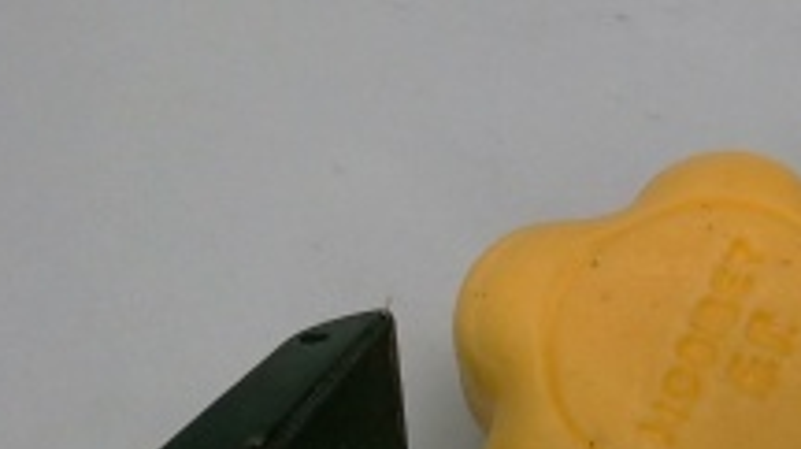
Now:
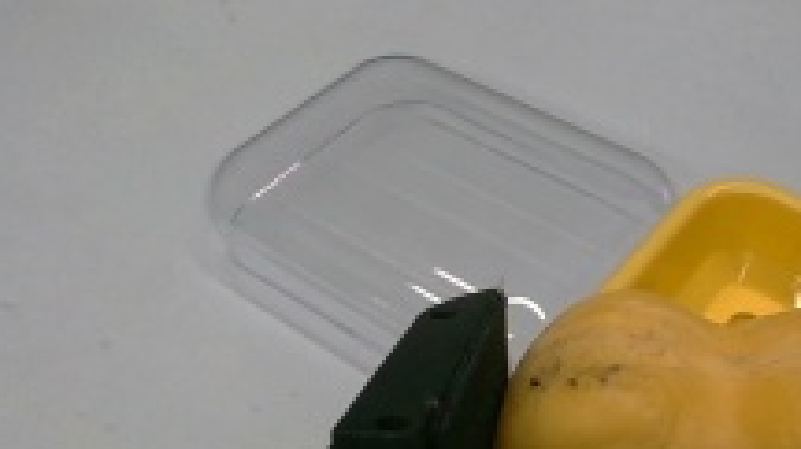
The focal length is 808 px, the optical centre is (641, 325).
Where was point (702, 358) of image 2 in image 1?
moved
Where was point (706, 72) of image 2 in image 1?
out of view
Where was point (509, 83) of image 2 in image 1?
out of view
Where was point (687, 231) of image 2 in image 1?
out of view
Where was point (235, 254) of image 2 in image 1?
out of view
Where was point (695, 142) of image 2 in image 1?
out of view
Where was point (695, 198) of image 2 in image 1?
out of view
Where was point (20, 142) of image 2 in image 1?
out of view
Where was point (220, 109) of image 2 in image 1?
out of view
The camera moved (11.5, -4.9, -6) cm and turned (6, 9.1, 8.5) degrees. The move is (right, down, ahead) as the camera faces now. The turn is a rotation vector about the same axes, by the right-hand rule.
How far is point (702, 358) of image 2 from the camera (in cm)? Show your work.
Same point in image 1: it moved, so can't triangulate
Depth ≈ 8.8 cm
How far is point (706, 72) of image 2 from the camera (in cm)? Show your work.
Same point in image 1: out of view, so can't triangulate
Depth ≈ 31.5 cm
